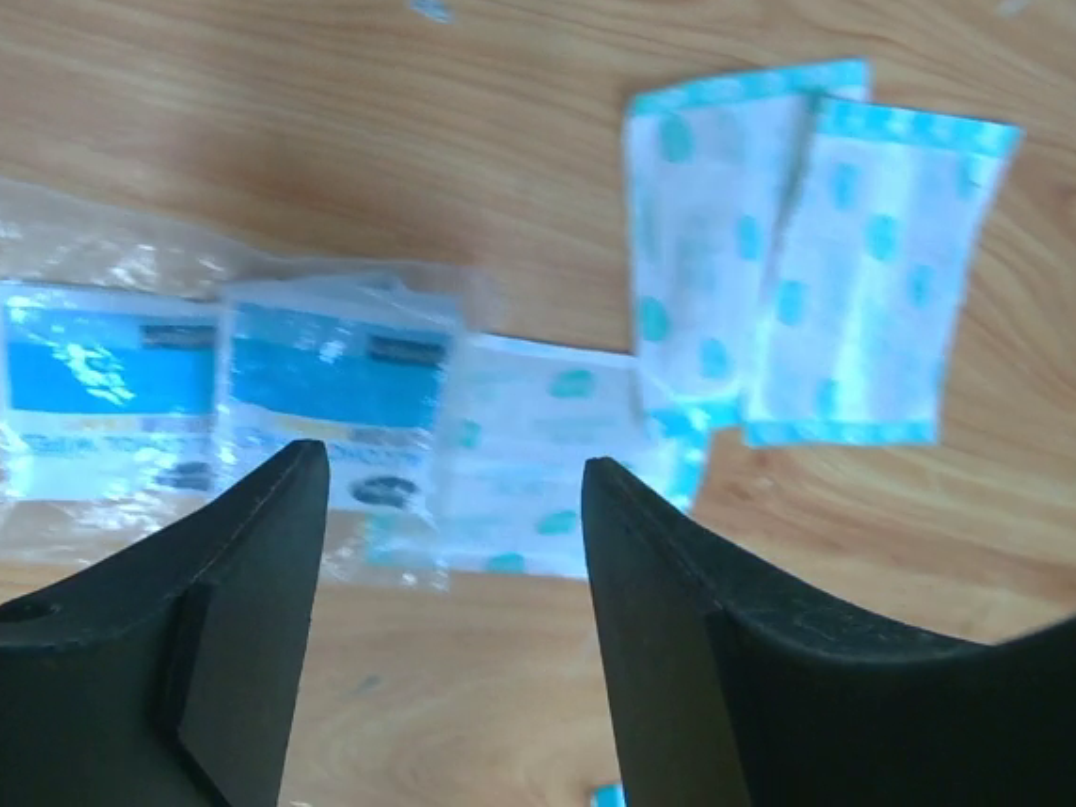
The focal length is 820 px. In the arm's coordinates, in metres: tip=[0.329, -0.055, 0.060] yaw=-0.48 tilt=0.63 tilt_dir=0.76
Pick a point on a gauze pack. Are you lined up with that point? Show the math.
Gauze pack: pixel (901, 177)
Where the gripper would land if lowered vertically: (421, 410)
Error right in the picture ≈ 0.126 m
Error up in the picture ≈ 0.050 m
Picture right, in the arm's axes = (cos(yaw), sin(yaw)) = (cos(-0.48), sin(-0.48)) = (0.887, -0.462)
Picture up, in the arm's axes = (-sin(yaw), cos(yaw)) = (0.462, 0.887)
Move = error right * picture right + error up * picture up = 0.126 * (0.887, -0.462) + 0.050 * (0.462, 0.887) = (0.135, -0.014) m
Goal = tip + move = (0.329, -0.055) + (0.135, -0.014) = (0.464, -0.069) m
Length of the move = sqrt(0.135^2 + (-0.014)^2) = 0.136 m
Lined up (within 0.02 m)? 0.136 >= 0.02, so no
